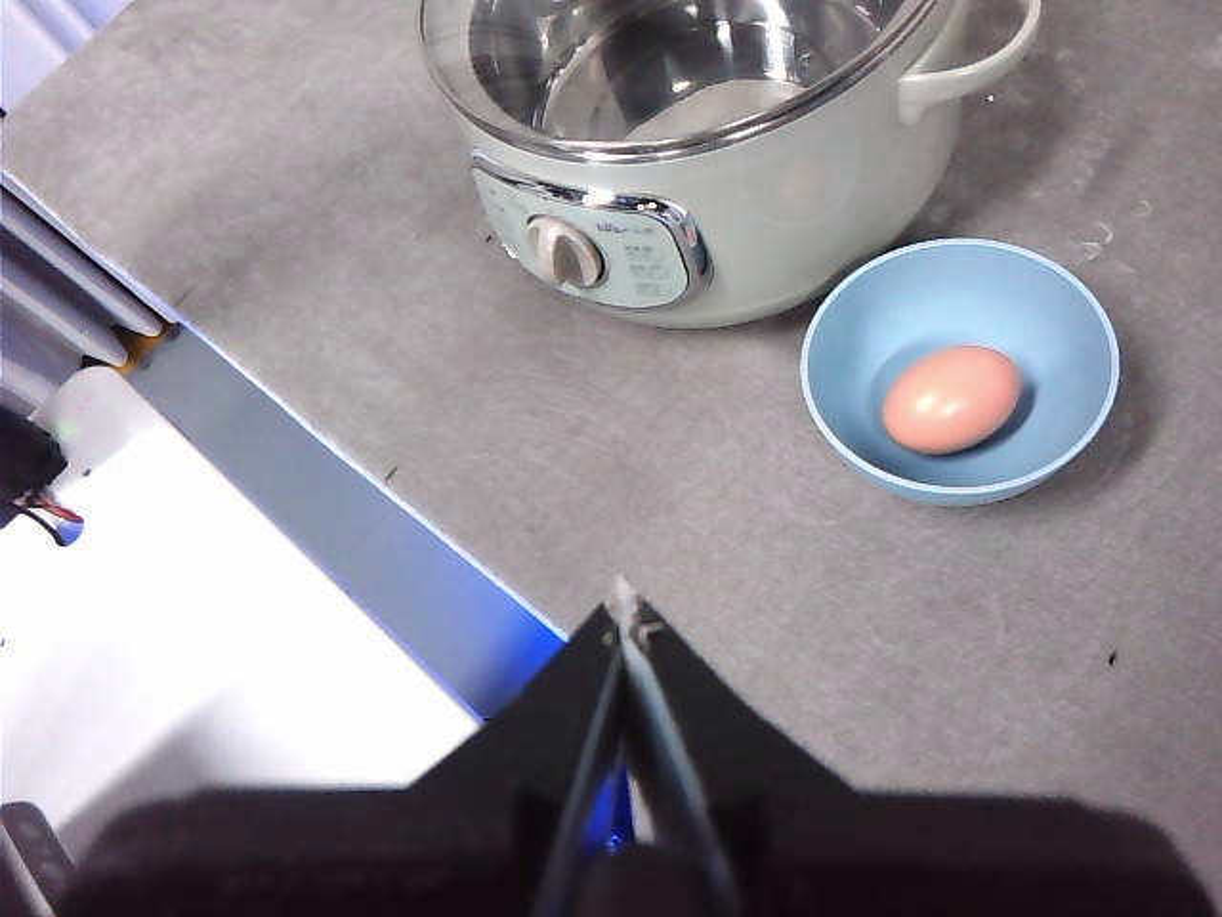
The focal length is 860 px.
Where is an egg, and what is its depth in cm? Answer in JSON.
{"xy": [951, 400], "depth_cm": 36.1}
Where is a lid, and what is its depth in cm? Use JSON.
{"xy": [617, 81], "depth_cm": 47.4}
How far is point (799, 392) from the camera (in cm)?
42.1
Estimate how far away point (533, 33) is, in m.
0.445
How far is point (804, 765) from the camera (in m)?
0.085
